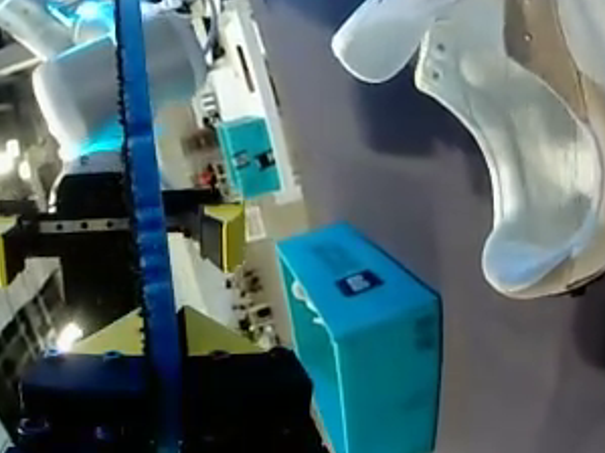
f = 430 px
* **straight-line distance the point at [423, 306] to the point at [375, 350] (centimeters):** 7.6
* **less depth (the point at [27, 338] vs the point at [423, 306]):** point at [423, 306]
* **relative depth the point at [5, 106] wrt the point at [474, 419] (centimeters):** 532.7
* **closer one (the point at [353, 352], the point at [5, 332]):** point at [353, 352]
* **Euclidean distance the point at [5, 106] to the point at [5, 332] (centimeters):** 393.0
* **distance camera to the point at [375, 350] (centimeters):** 49.7
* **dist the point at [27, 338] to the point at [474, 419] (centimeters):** 744.8
